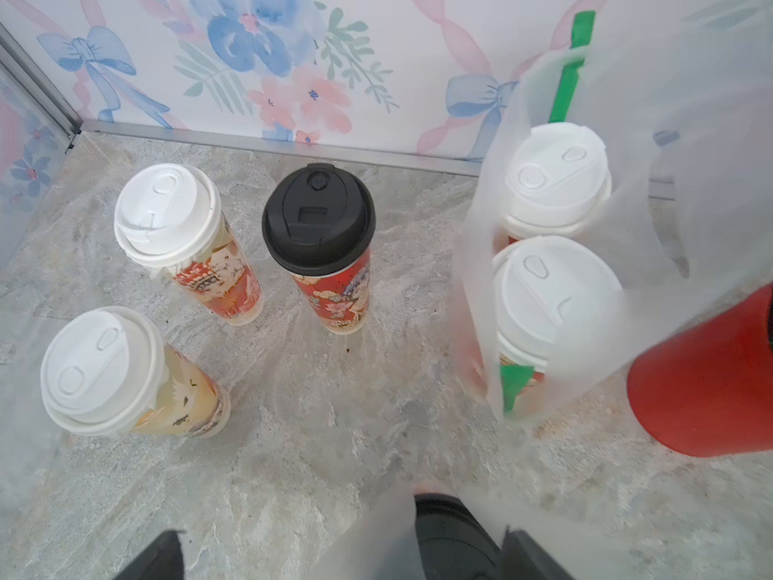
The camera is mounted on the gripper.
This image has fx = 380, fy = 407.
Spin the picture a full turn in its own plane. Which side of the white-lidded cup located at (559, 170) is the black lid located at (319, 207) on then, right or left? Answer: left
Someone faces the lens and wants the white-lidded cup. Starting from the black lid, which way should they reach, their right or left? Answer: left
